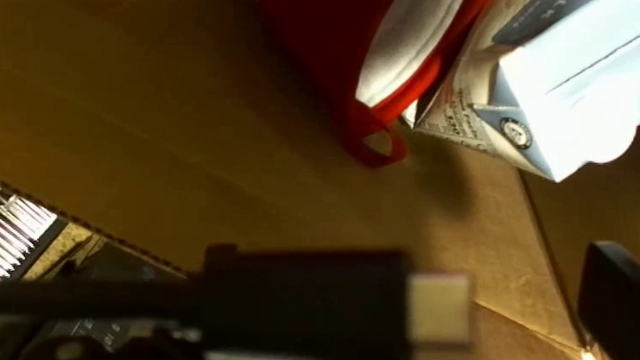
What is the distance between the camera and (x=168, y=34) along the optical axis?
329mm

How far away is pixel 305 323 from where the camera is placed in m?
0.091

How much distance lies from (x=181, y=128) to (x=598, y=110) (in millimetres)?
164

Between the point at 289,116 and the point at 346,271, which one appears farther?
the point at 289,116

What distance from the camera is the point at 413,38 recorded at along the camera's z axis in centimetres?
32.6

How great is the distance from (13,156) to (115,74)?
0.096 meters

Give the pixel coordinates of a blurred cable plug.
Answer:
(306, 306)

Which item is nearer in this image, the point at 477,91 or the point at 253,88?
the point at 477,91

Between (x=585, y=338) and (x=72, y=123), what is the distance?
0.224 m

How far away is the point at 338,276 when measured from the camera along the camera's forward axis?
92mm

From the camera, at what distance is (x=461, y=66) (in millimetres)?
290

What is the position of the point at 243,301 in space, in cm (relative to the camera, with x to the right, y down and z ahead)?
(-1.1, 1.8, 9.4)

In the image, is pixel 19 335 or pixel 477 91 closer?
pixel 477 91

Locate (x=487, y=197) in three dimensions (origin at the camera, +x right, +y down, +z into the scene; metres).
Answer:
(0.093, 0.010, 0.359)

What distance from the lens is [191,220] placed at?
201mm

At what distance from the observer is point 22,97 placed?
216 millimetres

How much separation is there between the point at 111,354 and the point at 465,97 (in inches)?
8.34

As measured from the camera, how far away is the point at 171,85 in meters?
0.284
